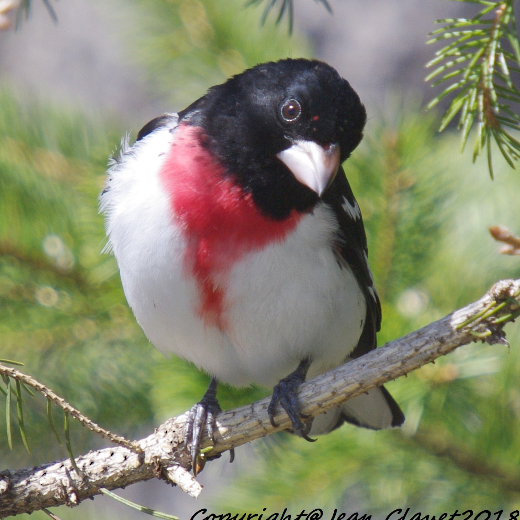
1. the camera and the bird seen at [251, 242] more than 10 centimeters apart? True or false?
true
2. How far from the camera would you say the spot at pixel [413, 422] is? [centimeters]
26.9
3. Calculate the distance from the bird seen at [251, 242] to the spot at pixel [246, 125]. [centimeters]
3.3
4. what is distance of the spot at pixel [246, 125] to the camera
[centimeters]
28.0
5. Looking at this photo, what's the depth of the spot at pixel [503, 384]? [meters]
0.266
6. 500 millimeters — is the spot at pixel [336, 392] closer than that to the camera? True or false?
true
